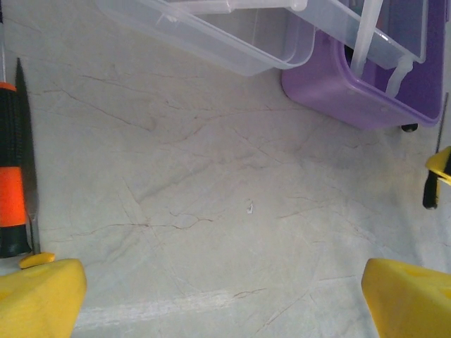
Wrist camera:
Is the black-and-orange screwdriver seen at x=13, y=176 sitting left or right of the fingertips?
Left
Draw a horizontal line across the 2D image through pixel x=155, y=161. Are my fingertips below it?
Yes
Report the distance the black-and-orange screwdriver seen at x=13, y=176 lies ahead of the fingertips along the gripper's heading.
6.5 centimeters
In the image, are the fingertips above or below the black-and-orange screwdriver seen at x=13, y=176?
Below
